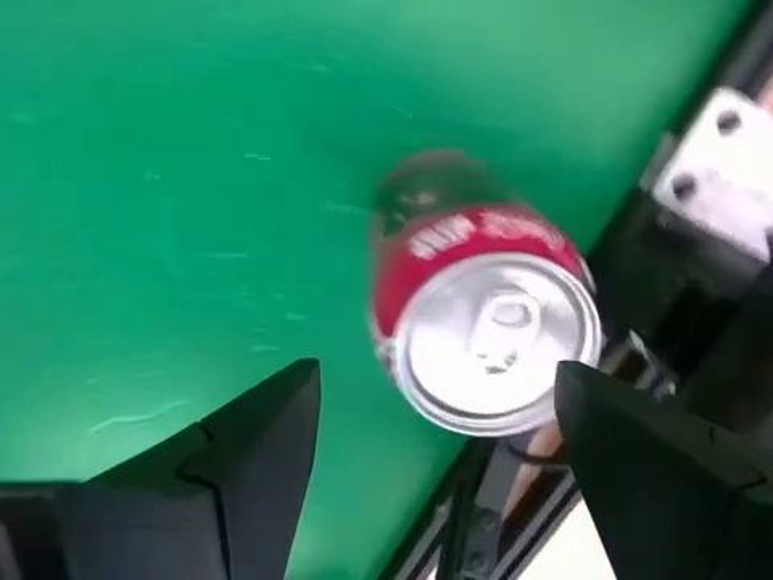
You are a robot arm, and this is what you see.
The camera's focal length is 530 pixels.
Query: State the lateral offset of the upright red can located at (491, 340) with respect to the gripper tips.
Result: Right by 0.5 in.
Query: For this image, determine the depth of the upright red can located at (491, 340).
Result: 4.8 in.
Query: What up/down adjustment of the end effector, in its own frame, centers it on the upright red can located at (491, 340)?
Result: Up by 0.1 in.
